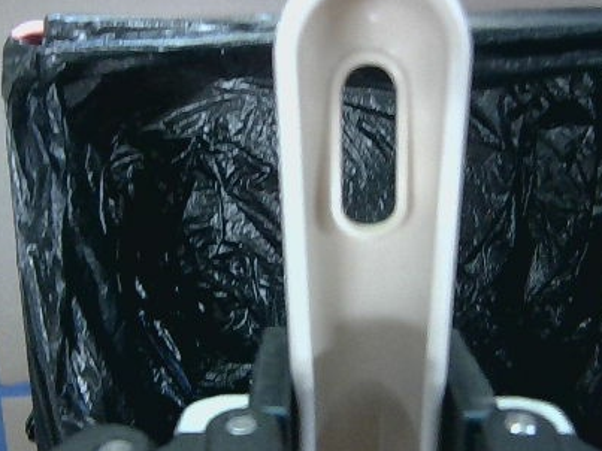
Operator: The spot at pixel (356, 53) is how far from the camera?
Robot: Roughly 12.7 centimeters from the viewpoint.
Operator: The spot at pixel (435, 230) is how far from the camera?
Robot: Roughly 12.3 centimeters from the viewpoint.
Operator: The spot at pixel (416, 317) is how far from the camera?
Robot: Roughly 13.5 centimeters from the viewpoint.
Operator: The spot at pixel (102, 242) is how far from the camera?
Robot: Roughly 34.6 centimeters from the viewpoint.
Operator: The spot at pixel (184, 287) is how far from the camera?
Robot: Roughly 37.3 centimeters from the viewpoint.
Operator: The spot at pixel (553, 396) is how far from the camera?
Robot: Roughly 37.8 centimeters from the viewpoint.
